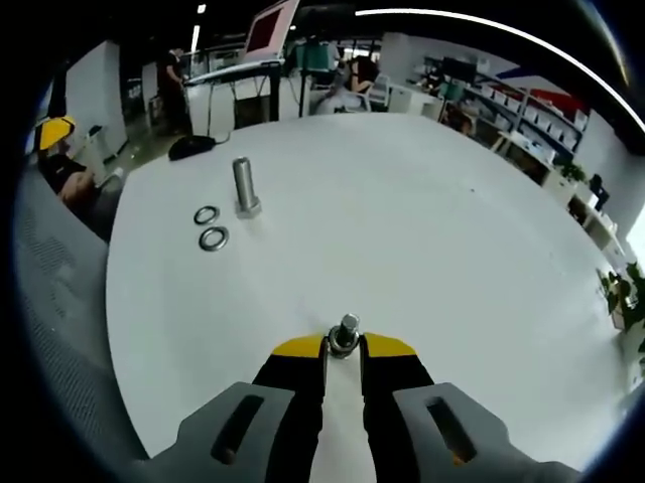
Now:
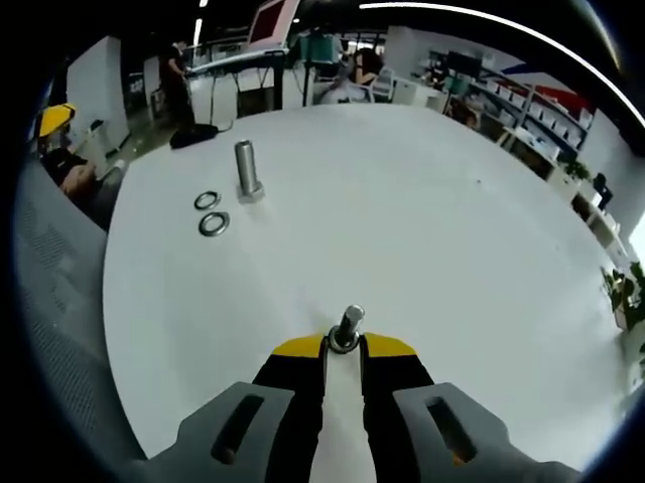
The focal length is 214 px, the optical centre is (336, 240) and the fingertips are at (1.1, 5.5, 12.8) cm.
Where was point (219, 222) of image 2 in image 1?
[219, 236]
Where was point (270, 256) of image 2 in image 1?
[268, 270]
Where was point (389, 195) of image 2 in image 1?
[385, 208]
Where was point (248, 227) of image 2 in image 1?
[246, 242]
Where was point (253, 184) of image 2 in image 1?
[251, 200]
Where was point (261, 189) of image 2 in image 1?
[258, 205]
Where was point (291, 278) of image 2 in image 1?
[289, 289]
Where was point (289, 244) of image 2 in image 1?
[287, 258]
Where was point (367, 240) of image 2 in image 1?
[362, 252]
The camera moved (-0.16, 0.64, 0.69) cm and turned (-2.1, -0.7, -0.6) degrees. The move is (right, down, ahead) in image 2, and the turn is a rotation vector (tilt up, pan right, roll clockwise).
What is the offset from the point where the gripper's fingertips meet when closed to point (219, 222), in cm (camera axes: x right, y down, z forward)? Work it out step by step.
In image 1: (219, 236)
Lens distortion: too large to triangulate
Estimated depth ~ 20.1 cm
Right of the camera ~ -12.3 cm
Down from the camera ~ -2.0 cm
Offset = (right, down, depth) - fingertips = (-12.3, -2.0, 20.1) - (1.1, 5.5, 12.8) = (-13.4, -7.5, 7.3) cm
Between the fingers? no
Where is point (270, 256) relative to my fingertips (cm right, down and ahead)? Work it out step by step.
In image 1: (268, 270)
Lens distortion: small
Corrected for the turn = (268, 270) rotated by (2.1, 0.7, 0.6) degrees = (271, 261)
Parallax in y = 261 - 256 = 5 px, too small to triangulate
Estimated depth ~ 18.0 cm
Right of the camera ~ -5.7 cm
Down from the camera ~ 1.3 cm
Offset = (right, down, depth) - fingertips = (-5.7, 1.3, 18.0) - (1.1, 5.5, 12.8) = (-6.8, -4.2, 5.2) cm
Between the fingers? no
